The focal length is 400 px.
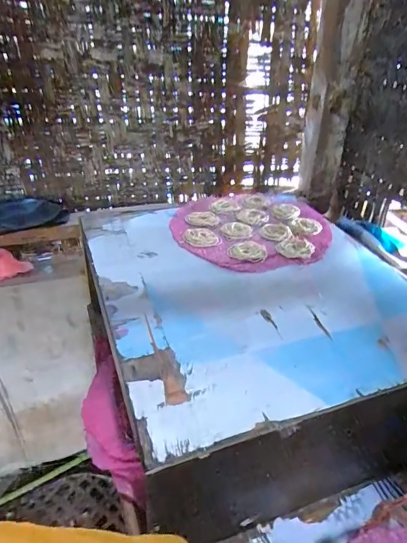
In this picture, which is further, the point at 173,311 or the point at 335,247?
the point at 335,247

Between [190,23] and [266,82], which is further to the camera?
[266,82]

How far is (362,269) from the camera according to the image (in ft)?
2.33

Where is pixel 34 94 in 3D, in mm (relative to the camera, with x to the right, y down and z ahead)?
(-401, -419, 934)

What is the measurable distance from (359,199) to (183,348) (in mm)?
814

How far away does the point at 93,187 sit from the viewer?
1.10 metres

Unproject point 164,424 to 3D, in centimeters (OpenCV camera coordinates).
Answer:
(-4.3, 17.1, 44.4)

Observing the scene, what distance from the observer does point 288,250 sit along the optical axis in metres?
0.76

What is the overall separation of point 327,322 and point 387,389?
13.4cm

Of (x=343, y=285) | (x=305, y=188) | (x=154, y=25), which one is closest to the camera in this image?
(x=343, y=285)

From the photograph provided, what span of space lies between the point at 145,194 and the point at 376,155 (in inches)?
25.14

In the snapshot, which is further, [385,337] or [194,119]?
[194,119]

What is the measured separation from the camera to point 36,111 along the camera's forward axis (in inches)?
39.36

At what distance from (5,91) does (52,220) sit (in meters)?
0.31

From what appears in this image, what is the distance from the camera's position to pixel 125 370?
503 millimetres

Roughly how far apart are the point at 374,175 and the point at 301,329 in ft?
2.17

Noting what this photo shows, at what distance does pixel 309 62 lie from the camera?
1040 mm

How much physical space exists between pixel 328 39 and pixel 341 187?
40.9 cm

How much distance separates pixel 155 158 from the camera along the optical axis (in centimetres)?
111.0

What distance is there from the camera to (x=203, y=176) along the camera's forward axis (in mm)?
1159

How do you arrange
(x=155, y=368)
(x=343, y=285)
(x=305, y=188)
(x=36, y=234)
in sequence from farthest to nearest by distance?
(x=305, y=188), (x=36, y=234), (x=343, y=285), (x=155, y=368)

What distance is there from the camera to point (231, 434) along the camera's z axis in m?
0.43

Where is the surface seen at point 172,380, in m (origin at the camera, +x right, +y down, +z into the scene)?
(-0.038, 0.135, 0.495)
